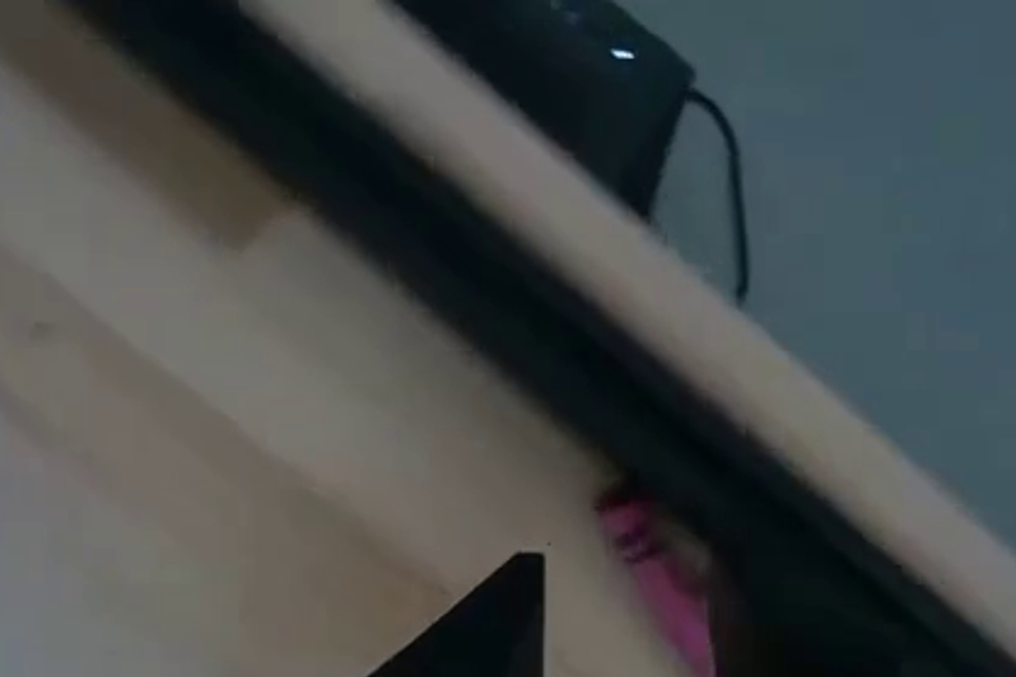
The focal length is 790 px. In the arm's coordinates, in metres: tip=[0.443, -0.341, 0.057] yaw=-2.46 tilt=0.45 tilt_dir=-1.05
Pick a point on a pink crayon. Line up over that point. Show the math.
Pink crayon: at (671, 585)
Where the gripper would land: (593, 554)
Offset right in the picture ≈ 0.015 m
Offset up in the picture ≈ -0.006 m
Picture right, in the arm's axes = (cos(yaw), sin(yaw)) = (cos(-2.46), sin(-2.46)) = (-0.777, -0.630)
Picture up, in the arm's axes = (-sin(yaw), cos(yaw)) = (0.630, -0.777)
Move = offset right * picture right + offset up * picture up = 0.015 * (-0.777, -0.630) + (-0.006) * (0.630, -0.777) = (-0.015, -0.005) m
Target = tip + move = (0.443, -0.341) + (-0.015, -0.005) = (0.428, -0.346) m
Length of the move = sqrt((-0.015)^2 + (-0.005)^2) = 0.016 m
Already lined up (within 0.02 m)? 0.016 < 0.02, so yes
